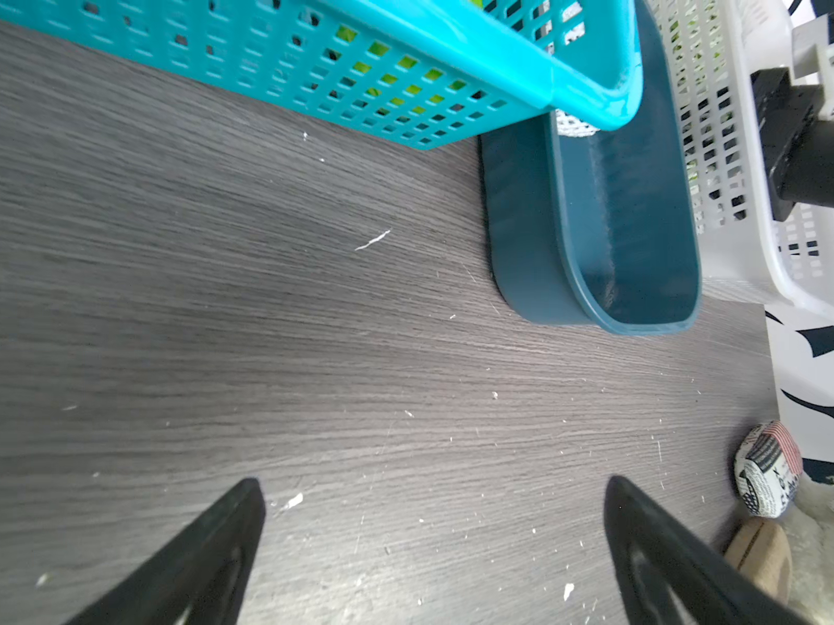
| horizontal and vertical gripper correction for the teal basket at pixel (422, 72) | 1 mm left, 100 mm up |
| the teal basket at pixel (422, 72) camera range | 122 mm |
